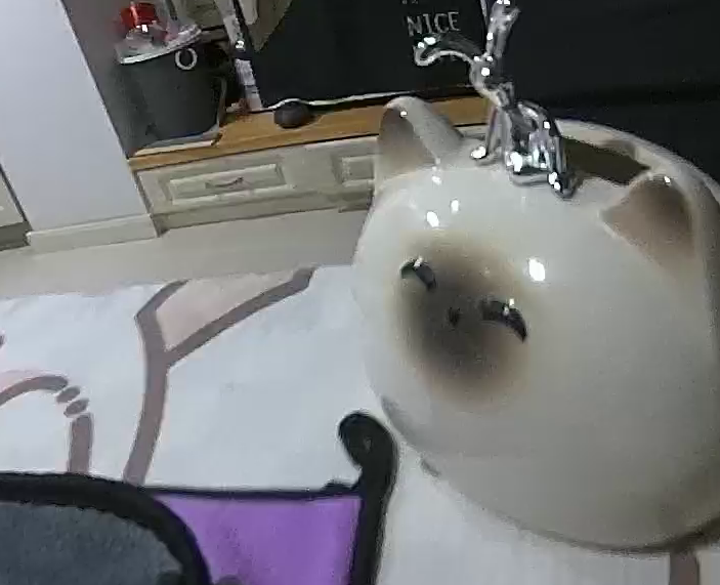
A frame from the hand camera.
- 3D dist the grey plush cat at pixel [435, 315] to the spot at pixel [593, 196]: Grey plush cat not found
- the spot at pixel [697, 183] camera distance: 19 cm
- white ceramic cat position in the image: [573, 356]
